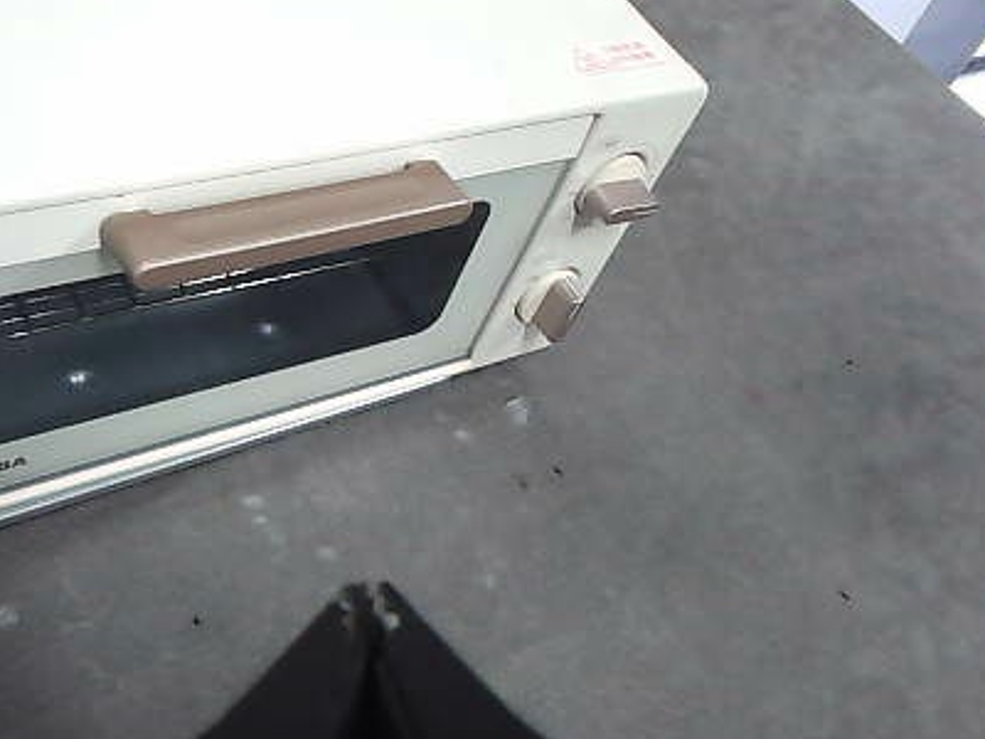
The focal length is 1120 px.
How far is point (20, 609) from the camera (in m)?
0.479
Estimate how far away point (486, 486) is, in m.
0.586
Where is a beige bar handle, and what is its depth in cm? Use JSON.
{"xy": [171, 247], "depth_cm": 36.3}
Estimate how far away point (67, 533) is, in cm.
50.7
